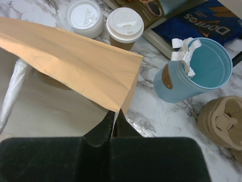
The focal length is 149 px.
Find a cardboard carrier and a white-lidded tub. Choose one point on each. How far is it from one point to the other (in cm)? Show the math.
Cardboard carrier: at (223, 117), depth: about 36.5 cm
White-lidded tub: at (84, 17), depth: about 39.4 cm
Gap across the image: about 43.8 cm
Depth gap = 39.4 - 36.5 = 2.9 cm
Total distance = sqrt(gap across the image^2 + depth gap^2) = sqrt(43.8^2 + 2.9^2) = 43.9 cm
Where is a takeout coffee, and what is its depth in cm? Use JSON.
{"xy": [124, 26], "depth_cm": 34.0}
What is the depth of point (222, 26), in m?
0.37
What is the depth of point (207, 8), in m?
0.45
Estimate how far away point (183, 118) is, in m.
0.41
